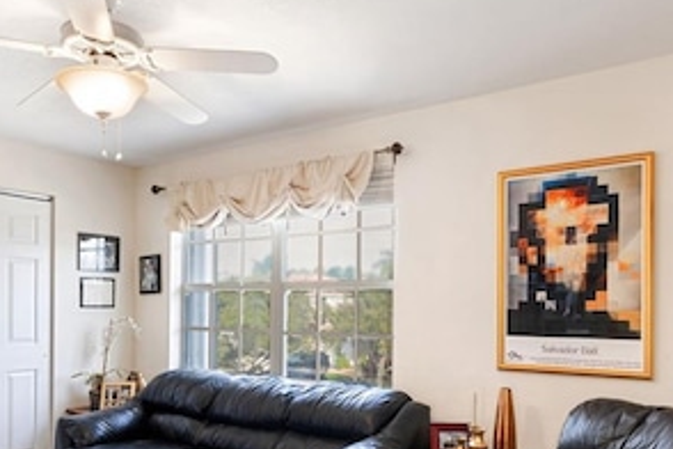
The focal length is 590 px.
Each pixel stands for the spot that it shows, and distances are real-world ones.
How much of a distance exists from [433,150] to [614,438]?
6.20ft

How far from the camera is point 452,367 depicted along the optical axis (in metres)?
3.31

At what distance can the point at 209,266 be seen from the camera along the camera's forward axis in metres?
4.66

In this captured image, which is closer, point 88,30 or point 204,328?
point 88,30

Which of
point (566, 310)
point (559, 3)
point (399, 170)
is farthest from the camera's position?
point (399, 170)

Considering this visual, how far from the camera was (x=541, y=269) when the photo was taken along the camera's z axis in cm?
308

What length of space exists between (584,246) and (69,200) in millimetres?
3601

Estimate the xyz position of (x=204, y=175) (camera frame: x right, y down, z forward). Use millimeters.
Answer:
(-1007, -338, 4534)

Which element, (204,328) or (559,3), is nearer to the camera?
(559,3)

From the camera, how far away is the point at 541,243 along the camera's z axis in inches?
122

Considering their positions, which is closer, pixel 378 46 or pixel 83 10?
pixel 83 10

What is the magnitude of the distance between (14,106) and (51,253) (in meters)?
1.29

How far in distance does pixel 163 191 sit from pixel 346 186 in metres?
1.77

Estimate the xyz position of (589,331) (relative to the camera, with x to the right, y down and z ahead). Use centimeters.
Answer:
(122, 54, 291)

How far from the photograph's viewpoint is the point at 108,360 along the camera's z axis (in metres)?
4.63

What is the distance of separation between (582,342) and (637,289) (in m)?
0.35

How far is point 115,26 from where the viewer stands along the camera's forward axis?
7.72ft

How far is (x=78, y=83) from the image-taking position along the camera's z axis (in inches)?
88.7

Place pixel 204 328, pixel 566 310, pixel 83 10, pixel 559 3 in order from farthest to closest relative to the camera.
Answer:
pixel 204 328
pixel 566 310
pixel 559 3
pixel 83 10

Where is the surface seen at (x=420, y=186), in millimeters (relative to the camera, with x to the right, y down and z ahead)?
(475, -191, 3570)

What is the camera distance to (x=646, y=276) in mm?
2803

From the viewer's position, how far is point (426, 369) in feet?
11.1

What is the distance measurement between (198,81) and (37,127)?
1413 millimetres
